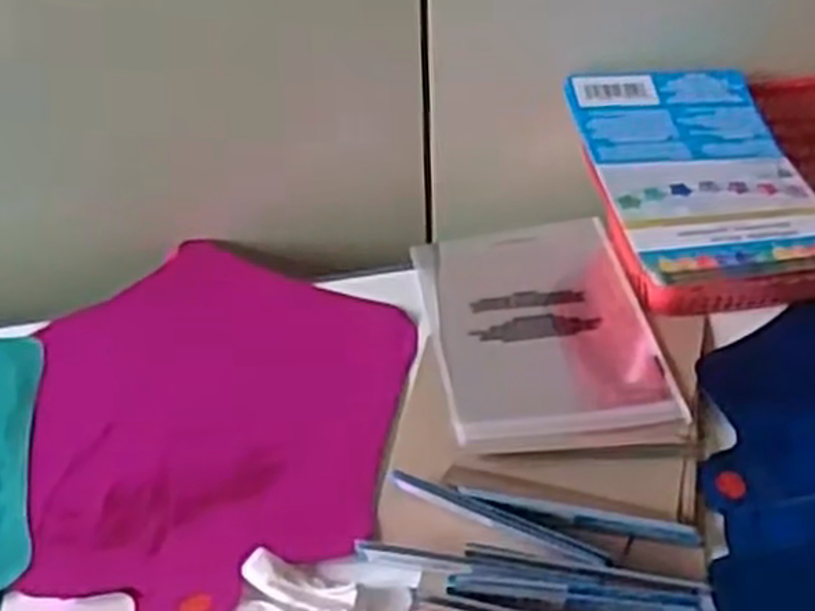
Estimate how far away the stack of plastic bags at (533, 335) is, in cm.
61.9
